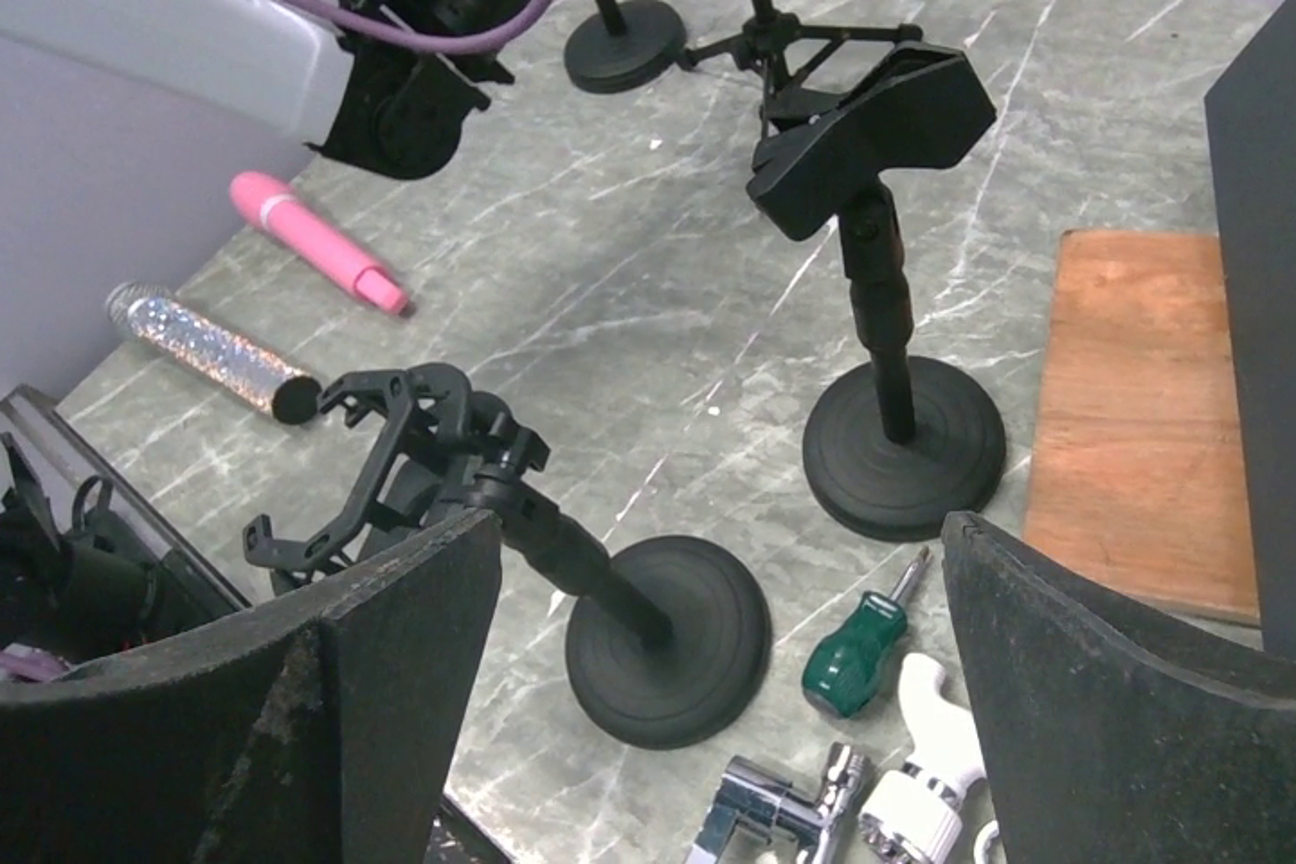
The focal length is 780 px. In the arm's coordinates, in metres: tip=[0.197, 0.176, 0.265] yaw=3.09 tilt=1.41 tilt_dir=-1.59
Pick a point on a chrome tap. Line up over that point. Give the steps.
Chrome tap: at (762, 809)
Spot straight below the gripper: (870, 740)
Gap right in the image ≈ -0.048 m
Gap up in the image ≈ -0.029 m
Image right, in the arm's axes = (cos(yaw), sin(yaw)) = (cos(3.09), sin(3.09)) = (-0.999, 0.052)
Image up, in the arm's axes = (-sin(yaw), cos(yaw)) = (-0.052, -0.999)
Move = gap right · image right + gap up · image up = -0.048 · (-0.999, 0.052) + (-0.029) · (-0.052, -0.999) = (0.049, 0.026) m
New position = tip + move = (0.197, 0.176) + (0.049, 0.026) = (0.246, 0.202) m
Length of the move = √(0.049² + 0.026²) = 0.055 m
Lined up before moving (within 0.02 m)? 0.055 ≥ 0.02, so no
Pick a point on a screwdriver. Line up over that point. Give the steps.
Screwdriver: at (841, 675)
Spot straight below the gripper: (870, 740)
Gap right in the image ≈ -0.008 m
Gap up in the image ≈ 0.024 m
Image right, in the arm's axes = (cos(yaw), sin(yaw)) = (cos(3.09), sin(3.09)) = (-0.999, 0.052)
Image up, in the arm's axes = (-sin(yaw), cos(yaw)) = (-0.052, -0.999)
Move = gap right · image right + gap up · image up = -0.008 · (-0.999, 0.052) + 0.024 · (-0.052, -0.999) = (0.007, -0.024) m
New position = tip + move = (0.197, 0.176) + (0.007, -0.024) = (0.204, 0.152) m
Length of the move = √(0.007² + (-0.024)²) = 0.025 m
Lined up before moving (within 0.02 m)? 0.025 ≥ 0.02, so no
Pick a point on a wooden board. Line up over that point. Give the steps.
Wooden board: at (1138, 481)
Spot straight below the gripper: (870, 740)
Gap right in the image ≈ 0.141 m
Gap up in the image ≈ 0.112 m
Image right, in the arm's axes = (cos(yaw), sin(yaw)) = (cos(3.09), sin(3.09)) = (-0.999, 0.052)
Image up, in the arm's axes = (-sin(yaw), cos(yaw)) = (-0.052, -0.999)
Move = gap right · image right + gap up · image up = 0.141 · (-0.999, 0.052) + 0.112 · (-0.052, -0.999) = (-0.147, -0.105) m
New position = tip + move = (0.197, 0.176) + (-0.147, -0.105) = (0.050, 0.071) m
Length of the move = √((-0.147)² + (-0.105)²) = 0.181 m
Lined up before moving (within 0.02 m)? 0.181 ≥ 0.02, so no
